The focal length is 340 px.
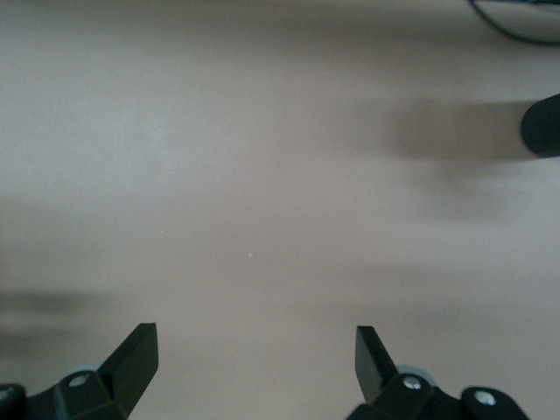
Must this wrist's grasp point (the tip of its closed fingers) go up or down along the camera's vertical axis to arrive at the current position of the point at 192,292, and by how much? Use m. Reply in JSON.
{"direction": "down", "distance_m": 0.077}

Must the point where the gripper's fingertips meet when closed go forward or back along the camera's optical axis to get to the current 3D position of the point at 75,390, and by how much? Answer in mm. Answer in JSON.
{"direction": "back", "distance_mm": 63}

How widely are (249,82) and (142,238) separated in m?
0.311

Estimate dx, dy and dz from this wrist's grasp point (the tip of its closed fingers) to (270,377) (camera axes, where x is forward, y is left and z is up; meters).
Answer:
(0.412, 0.009, -0.225)

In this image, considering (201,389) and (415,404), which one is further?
(201,389)

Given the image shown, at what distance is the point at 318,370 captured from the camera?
57.6 cm

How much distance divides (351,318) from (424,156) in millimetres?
297

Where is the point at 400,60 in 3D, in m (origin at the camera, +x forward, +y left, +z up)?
(0.546, -0.192, 0.245)

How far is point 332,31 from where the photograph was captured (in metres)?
0.543

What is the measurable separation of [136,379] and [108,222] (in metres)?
0.492

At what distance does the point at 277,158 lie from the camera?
1.820 ft

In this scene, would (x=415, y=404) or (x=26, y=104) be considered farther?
(x=26, y=104)

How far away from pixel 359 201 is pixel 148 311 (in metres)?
0.399

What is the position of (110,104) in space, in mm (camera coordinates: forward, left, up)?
(548, 280, 174)

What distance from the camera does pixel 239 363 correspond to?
1.885 ft

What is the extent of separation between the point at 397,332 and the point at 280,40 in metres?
0.522

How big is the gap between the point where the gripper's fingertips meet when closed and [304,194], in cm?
40.7

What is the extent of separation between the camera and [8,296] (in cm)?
56.6

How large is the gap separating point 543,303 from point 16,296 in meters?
0.894

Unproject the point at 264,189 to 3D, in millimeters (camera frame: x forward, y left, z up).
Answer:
(557, 29, 36)

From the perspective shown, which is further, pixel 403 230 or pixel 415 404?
pixel 403 230

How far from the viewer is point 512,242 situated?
22.22 inches

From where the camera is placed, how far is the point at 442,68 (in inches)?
21.54

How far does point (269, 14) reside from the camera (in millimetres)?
541

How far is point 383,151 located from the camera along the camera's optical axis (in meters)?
0.555
